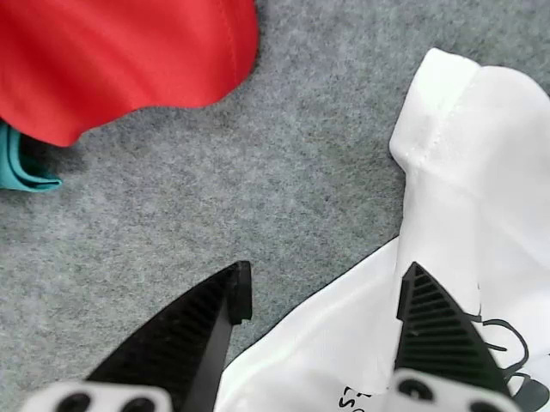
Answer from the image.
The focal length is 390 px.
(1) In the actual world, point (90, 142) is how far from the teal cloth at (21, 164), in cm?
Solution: 2.7 cm
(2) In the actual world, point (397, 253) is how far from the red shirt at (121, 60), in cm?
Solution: 13.6 cm
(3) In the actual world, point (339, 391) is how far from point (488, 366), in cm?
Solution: 13.8 cm
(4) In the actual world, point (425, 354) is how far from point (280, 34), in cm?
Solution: 11.2 cm
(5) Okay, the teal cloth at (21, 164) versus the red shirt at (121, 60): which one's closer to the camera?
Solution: The red shirt
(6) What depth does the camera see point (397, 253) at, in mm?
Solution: 178 mm
